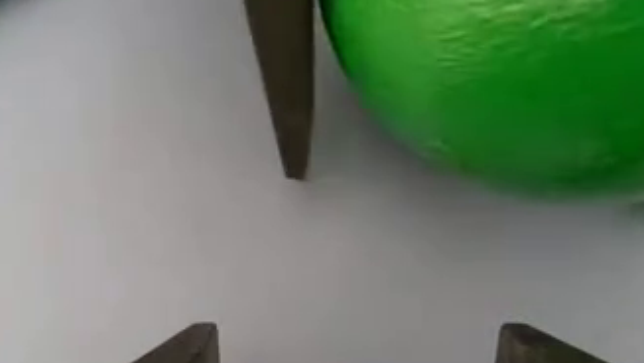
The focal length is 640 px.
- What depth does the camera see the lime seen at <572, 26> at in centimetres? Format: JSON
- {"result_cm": 8.3}
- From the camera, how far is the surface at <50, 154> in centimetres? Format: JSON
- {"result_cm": 14.0}
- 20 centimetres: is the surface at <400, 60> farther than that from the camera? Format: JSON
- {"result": false}
